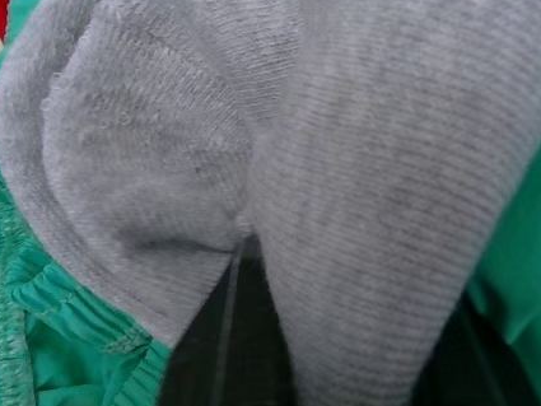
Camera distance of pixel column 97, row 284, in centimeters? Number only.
9.5
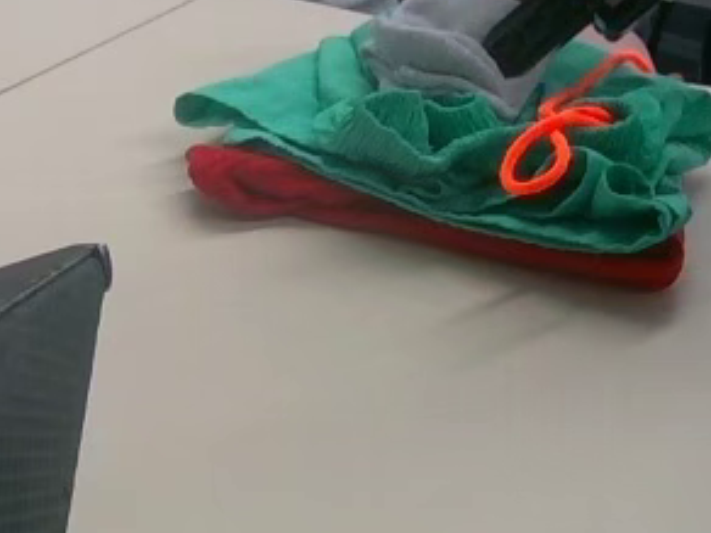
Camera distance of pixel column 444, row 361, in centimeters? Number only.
33.6
